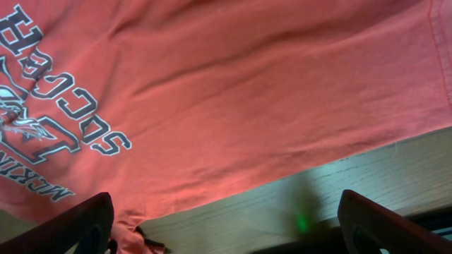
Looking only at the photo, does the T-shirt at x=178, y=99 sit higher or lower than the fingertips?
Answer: higher
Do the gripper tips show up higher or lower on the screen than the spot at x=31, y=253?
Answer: higher
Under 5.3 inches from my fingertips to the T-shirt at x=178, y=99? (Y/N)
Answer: N
